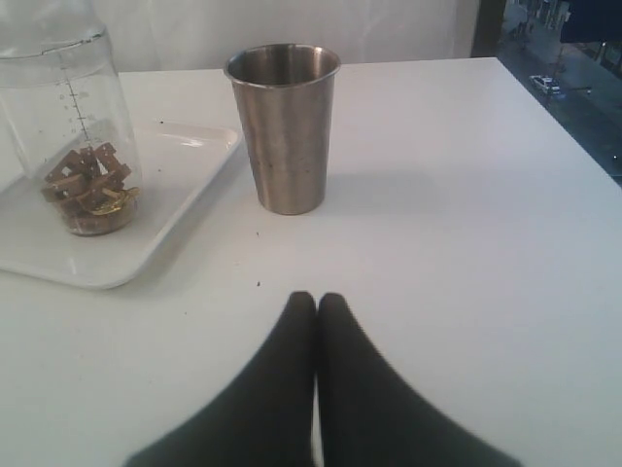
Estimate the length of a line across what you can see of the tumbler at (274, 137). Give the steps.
Real span: about 13.7 cm
Opposite edges: (266, 209), (285, 44)
Span in pixels = sqrt((285 - 266)^2 + (209 - 44)^2) = 166 px
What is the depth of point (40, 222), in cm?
41.8
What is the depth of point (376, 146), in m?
0.51
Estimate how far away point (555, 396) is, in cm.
26.9
